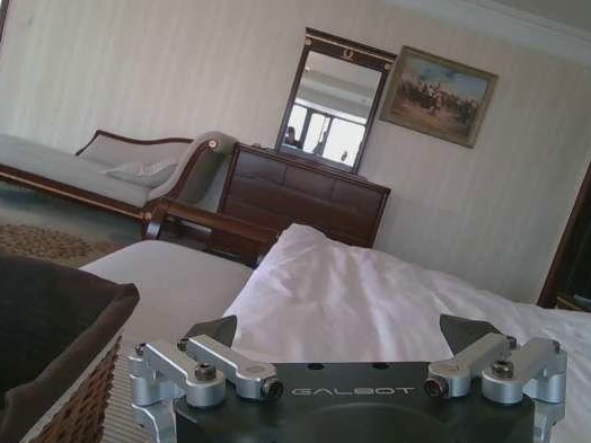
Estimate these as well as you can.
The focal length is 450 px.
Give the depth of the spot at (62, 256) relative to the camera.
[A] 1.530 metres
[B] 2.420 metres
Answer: [B] 2.420 metres
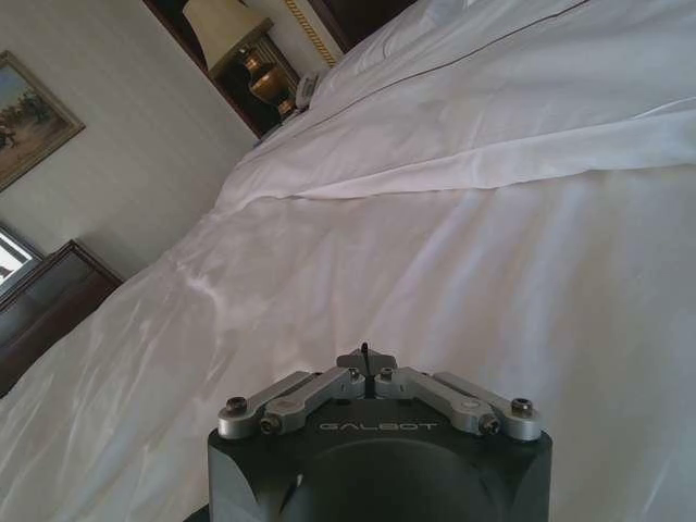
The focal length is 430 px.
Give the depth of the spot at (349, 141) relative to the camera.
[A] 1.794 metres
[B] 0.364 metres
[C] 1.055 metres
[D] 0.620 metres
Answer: [D] 0.620 metres
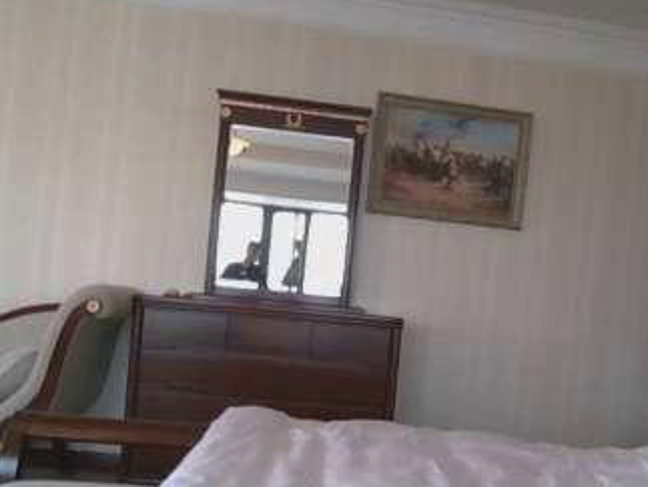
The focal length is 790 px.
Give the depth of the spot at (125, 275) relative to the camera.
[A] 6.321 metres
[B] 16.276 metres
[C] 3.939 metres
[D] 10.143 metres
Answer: [C] 3.939 metres
